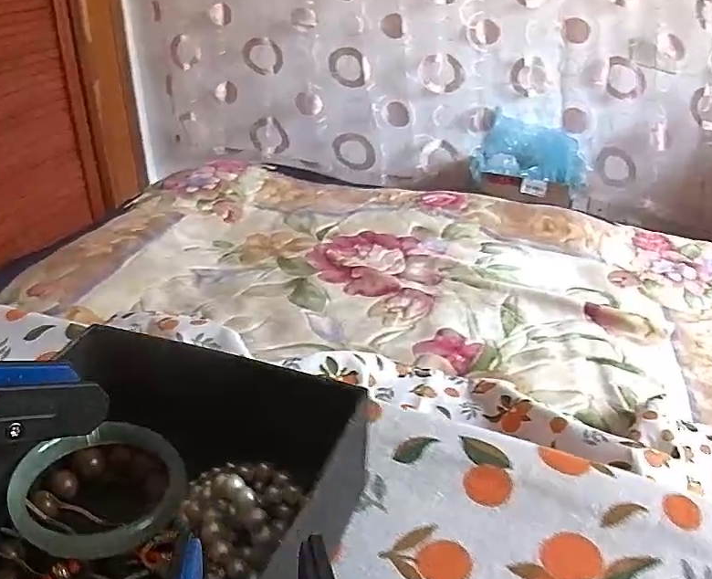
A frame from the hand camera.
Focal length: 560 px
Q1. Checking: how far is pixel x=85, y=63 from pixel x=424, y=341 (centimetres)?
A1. 100.2 cm

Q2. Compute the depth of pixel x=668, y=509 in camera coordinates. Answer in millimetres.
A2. 208 mm

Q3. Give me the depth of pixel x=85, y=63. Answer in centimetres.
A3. 115.1 cm

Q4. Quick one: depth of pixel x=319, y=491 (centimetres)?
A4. 15.3 cm

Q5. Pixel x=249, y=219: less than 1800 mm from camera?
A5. yes

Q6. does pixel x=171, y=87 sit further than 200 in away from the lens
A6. no

